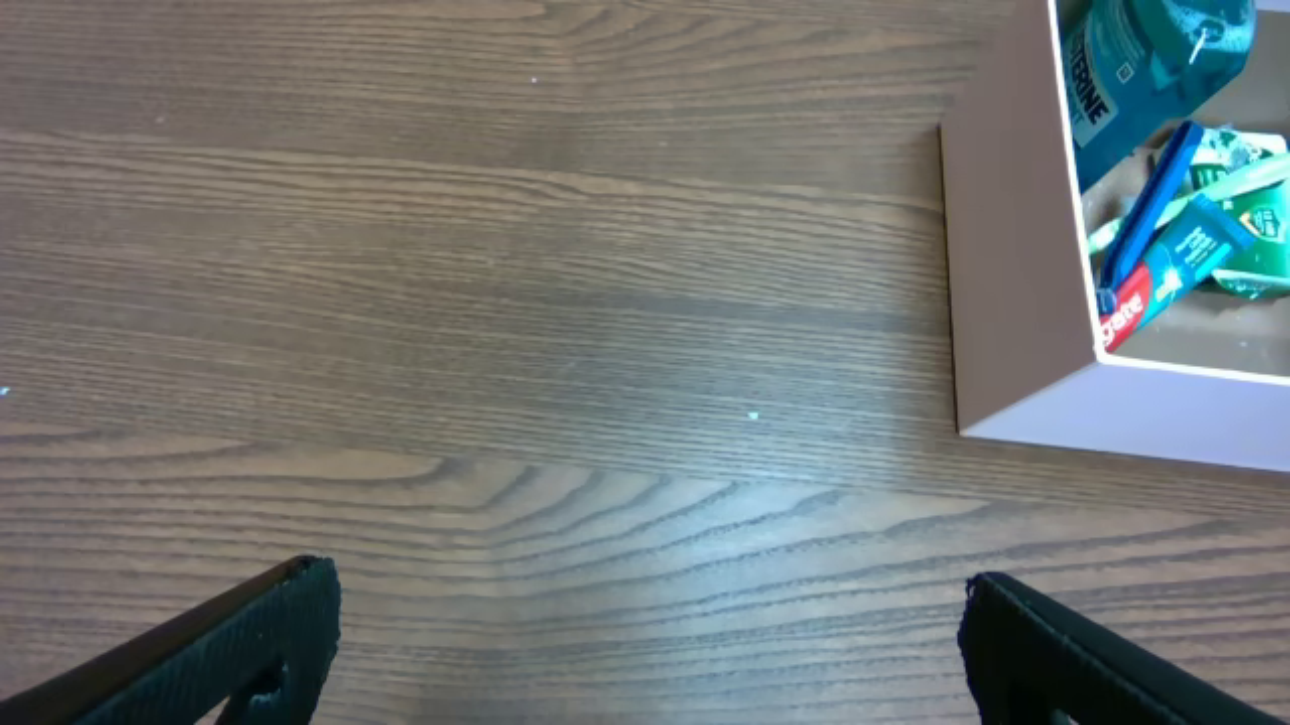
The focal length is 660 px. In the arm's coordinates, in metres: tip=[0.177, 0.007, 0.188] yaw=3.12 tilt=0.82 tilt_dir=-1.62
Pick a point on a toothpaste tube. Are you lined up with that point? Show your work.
Toothpaste tube: pixel (1198, 242)
Going straight down, the gripper lands at: (626, 604)
Offset right in the picture ≈ 0.271 m
Offset up in the picture ≈ 0.166 m
Picture right, in the arm's axes = (cos(yaw), sin(yaw)) = (cos(3.12), sin(3.12)) = (-1.000, 0.022)
Picture up, in the arm's axes = (-sin(yaw), cos(yaw)) = (-0.022, -1.000)
Move = offset right × picture right + offset up × picture up = 0.271 × (-1.000, 0.022) + 0.166 × (-0.022, -1.000) = (-0.275, -0.160) m
Goal = tip + move = (0.177, 0.007) + (-0.275, -0.160) = (-0.098, -0.153) m
Length of the move = √((-0.275)² + (-0.160)²) = 0.318 m
Lined up (within 0.02 m)? 0.318 ≥ 0.02, so no
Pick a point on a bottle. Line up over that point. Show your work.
Bottle: pixel (1153, 51)
Going straight down, the gripper lands at: (626, 604)
Offset right in the picture ≈ 0.186 m
Offset up in the picture ≈ 0.189 m
Picture right, in the arm's axes = (cos(yaw), sin(yaw)) = (cos(3.12), sin(3.12)) = (-1.000, 0.022)
Picture up, in the arm's axes = (-sin(yaw), cos(yaw)) = (-0.022, -1.000)
Move = offset right × picture right + offset up × picture up = 0.186 × (-1.000, 0.022) + 0.189 × (-0.022, -1.000) = (-0.190, -0.185) m
Goal = tip + move = (0.177, 0.007) + (-0.190, -0.185) = (-0.013, -0.178) m
Length of the move = √((-0.190)² + (-0.185)²) = 0.265 m
Already lined up (within 0.02 m)? 0.265 ≥ 0.02, so no
